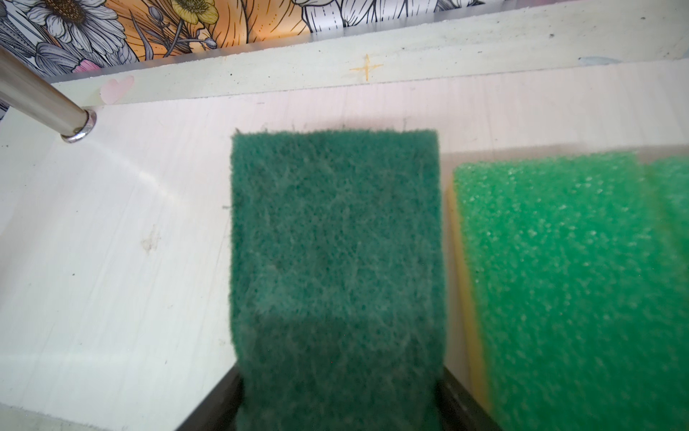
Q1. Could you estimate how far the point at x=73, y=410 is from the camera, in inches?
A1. Depth: 4.8 inches.

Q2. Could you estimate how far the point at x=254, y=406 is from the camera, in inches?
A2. Depth: 2.9 inches.

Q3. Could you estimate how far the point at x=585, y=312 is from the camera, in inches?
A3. Depth: 3.2 inches.

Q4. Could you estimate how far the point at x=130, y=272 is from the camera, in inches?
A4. Depth: 5.6 inches.

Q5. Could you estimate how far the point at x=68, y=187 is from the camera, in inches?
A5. Depth: 7.0 inches.

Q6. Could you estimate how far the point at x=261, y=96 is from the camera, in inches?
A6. Depth: 6.9 inches.

